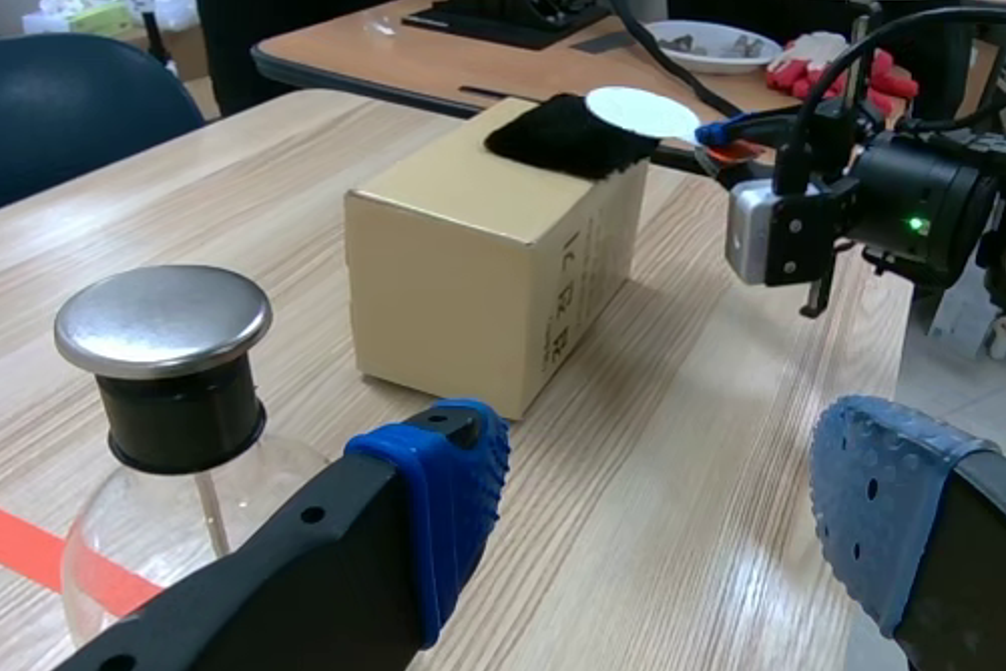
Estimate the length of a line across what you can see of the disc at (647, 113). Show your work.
Actual size ≈ 6.6 cm
Edge pixels: (584, 98), (697, 126)
Size in pixels = √((697 − 584)² + (126 − 98)²) = 116 px
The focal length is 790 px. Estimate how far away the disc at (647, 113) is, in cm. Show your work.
Distance from the camera = focal length × actual size ÷ size in pixels = 790 × 6.6 ÷ 116 = 44.9 cm
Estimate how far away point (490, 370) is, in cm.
38.6
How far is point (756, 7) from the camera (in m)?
1.036
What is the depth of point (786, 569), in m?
0.346
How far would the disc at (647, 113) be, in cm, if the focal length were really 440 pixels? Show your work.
Distance from the camera = focal length × actual size ÷ size in pixels = 440 × 6.6 ÷ 116 = 25.0 cm
